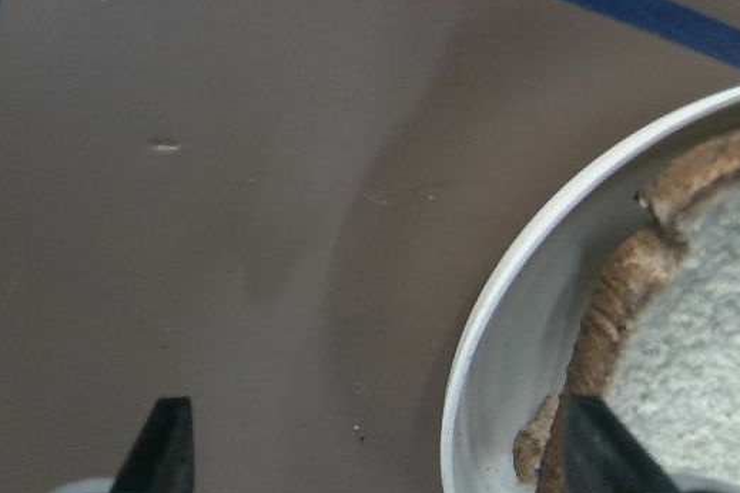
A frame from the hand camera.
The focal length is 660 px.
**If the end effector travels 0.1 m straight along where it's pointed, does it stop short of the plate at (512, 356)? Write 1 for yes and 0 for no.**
0

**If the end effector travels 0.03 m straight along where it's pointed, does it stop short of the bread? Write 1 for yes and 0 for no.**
0

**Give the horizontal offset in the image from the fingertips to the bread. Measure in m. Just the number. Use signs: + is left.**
-0.080

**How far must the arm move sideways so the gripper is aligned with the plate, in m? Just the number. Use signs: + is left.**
-0.048

